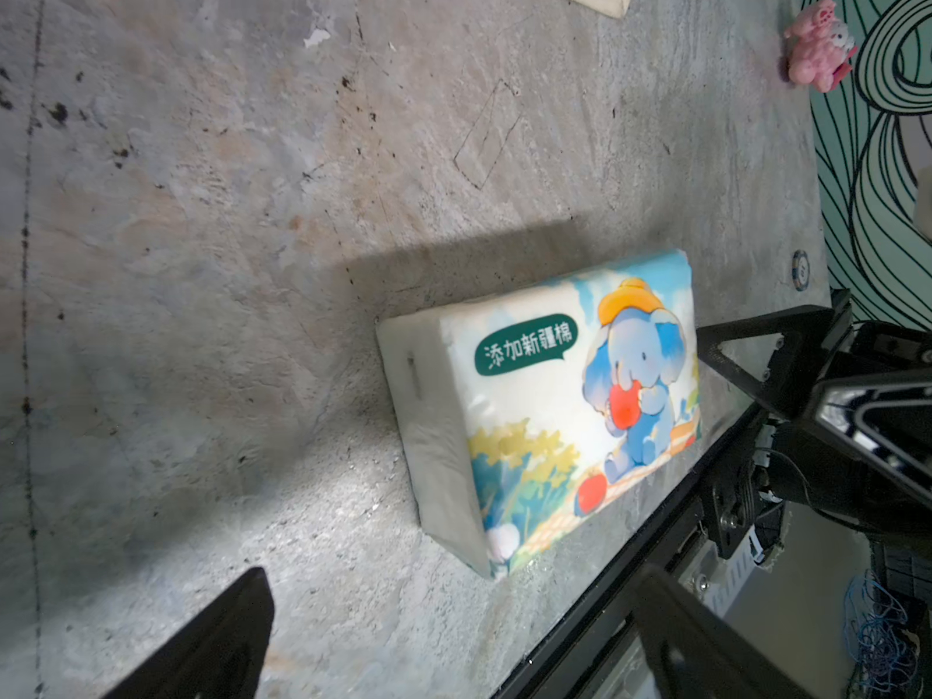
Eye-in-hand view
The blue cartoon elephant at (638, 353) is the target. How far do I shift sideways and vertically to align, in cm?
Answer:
right by 8.0, then up by 1.2
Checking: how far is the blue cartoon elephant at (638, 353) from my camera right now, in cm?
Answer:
17.1
